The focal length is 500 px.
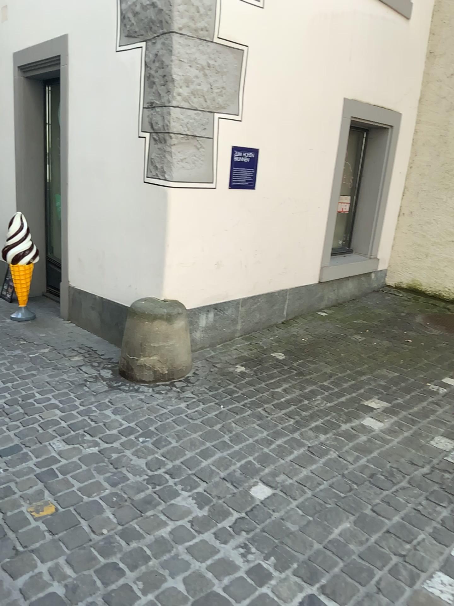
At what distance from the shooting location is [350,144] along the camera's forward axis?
197 inches

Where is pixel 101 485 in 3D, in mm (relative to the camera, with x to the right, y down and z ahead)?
(-537, 781, 2141)

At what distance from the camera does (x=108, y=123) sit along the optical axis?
3.57 m

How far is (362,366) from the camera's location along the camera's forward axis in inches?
137

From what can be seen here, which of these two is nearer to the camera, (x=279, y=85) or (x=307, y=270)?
(x=279, y=85)

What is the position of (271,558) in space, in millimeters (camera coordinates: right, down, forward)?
(154, 902, 1768)

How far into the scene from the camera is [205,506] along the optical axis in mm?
2029

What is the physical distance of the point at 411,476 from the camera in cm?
226

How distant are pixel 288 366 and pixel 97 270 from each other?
5.56 feet

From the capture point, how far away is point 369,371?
3404mm

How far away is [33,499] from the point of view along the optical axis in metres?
2.04

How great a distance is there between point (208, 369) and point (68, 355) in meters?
1.05

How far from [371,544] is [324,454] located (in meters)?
0.59

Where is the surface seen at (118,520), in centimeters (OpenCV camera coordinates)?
(-42, 84, 193)

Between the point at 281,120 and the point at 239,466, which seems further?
the point at 281,120

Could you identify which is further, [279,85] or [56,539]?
[279,85]

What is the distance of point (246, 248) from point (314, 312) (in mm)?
1180

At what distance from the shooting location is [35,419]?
268 cm

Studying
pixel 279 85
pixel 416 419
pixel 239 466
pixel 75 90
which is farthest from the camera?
pixel 75 90

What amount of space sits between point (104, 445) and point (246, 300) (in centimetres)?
179

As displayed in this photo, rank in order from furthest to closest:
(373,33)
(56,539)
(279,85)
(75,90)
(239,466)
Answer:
1. (373,33)
2. (75,90)
3. (279,85)
4. (239,466)
5. (56,539)

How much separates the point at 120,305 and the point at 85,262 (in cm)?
67

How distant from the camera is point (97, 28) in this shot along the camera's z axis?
3.60 meters
